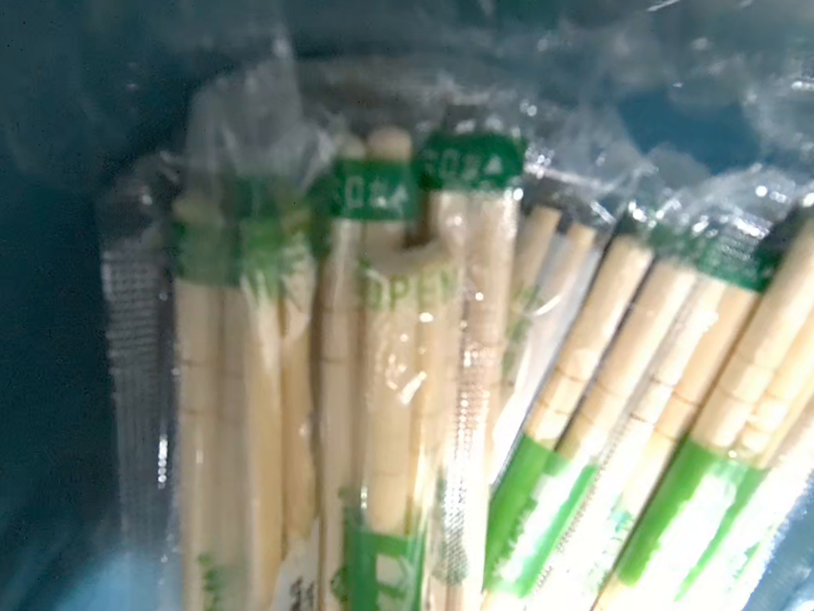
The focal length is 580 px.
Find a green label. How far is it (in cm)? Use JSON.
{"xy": [464, 160], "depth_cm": 6.3}
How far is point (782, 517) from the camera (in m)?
0.096
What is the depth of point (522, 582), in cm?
9.7
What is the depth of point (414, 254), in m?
0.065
